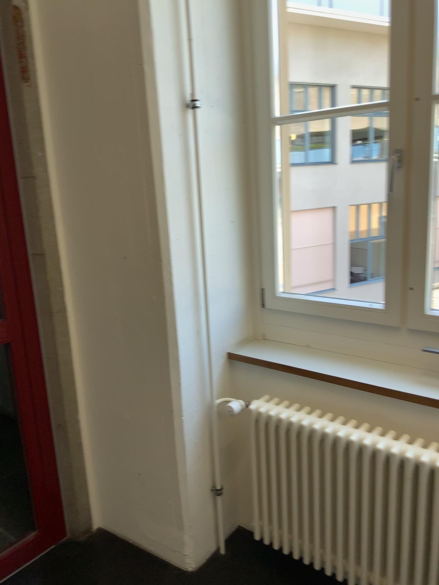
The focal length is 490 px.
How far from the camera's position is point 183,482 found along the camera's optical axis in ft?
6.44

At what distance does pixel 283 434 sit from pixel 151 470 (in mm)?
621

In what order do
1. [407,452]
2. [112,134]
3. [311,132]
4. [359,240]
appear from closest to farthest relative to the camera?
[407,452]
[112,134]
[311,132]
[359,240]

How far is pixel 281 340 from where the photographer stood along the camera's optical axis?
2156mm

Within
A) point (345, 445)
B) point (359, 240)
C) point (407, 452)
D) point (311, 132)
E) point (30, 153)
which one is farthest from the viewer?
point (359, 240)

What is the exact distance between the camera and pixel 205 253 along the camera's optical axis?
186 centimetres

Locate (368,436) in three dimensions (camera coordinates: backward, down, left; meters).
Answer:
(-1.63, 0.51, -0.50)

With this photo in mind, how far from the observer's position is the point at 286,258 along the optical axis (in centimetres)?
226

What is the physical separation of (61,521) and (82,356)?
0.77m

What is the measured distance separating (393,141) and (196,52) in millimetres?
750

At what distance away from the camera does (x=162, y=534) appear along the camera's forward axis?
2.10m

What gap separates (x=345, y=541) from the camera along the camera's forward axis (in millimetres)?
1755

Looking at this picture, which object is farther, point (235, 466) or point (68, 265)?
point (235, 466)

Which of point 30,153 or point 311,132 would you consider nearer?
point 30,153

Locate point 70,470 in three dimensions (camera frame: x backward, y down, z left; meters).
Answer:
(-2.22, 0.84, 0.67)

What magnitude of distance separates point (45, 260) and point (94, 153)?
0.49 meters

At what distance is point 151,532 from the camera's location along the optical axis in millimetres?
2141

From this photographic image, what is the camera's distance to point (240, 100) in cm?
197

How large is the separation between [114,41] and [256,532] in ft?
6.54

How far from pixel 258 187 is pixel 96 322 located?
0.89 metres

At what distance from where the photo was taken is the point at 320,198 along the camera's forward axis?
2471 millimetres

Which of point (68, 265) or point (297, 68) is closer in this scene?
point (68, 265)

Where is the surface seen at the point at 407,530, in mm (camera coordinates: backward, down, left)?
(-1575, 791, -610)
